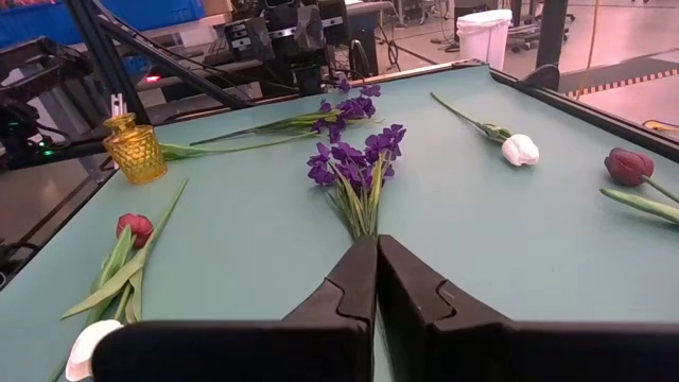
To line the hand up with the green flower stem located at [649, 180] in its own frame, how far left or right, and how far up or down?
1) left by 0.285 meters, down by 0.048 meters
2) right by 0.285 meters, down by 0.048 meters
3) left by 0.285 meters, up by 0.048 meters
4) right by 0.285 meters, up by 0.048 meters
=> 2) right by 0.285 meters, down by 0.048 meters
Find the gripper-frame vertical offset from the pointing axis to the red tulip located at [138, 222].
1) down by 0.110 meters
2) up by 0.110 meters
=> 1) down by 0.110 meters
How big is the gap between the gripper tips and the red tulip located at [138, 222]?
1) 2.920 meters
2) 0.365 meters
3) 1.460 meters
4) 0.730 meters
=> 2) 0.365 meters
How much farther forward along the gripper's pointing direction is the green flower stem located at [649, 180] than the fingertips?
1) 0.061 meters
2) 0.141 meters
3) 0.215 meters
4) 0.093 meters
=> 3) 0.215 meters
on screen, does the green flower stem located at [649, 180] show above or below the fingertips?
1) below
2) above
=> 2) above
